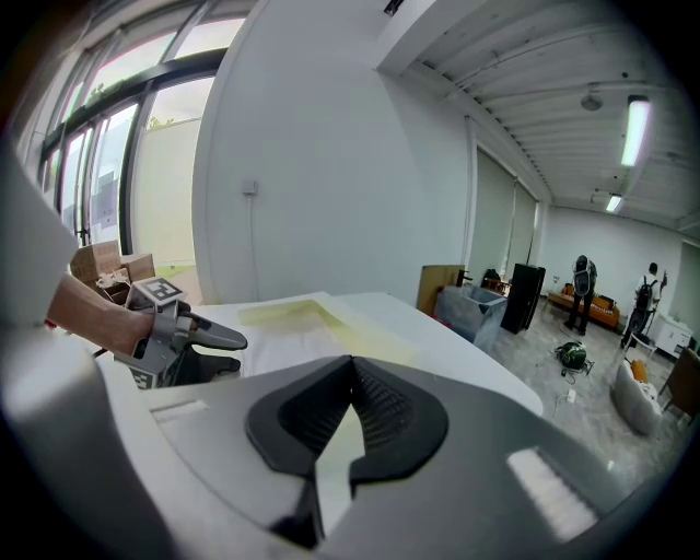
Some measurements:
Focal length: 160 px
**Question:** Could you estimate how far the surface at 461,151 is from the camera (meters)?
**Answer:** The camera is 1.248 meters from the surface at 461,151.

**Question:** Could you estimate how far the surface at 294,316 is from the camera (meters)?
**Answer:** The camera is 0.396 meters from the surface at 294,316.

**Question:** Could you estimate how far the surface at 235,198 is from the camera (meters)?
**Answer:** The camera is 0.804 meters from the surface at 235,198.

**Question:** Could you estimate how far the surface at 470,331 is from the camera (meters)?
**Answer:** The camera is 1.159 meters from the surface at 470,331.

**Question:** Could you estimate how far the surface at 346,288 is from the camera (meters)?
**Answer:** The camera is 1.204 meters from the surface at 346,288.

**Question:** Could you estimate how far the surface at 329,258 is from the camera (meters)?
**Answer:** The camera is 1.104 meters from the surface at 329,258.

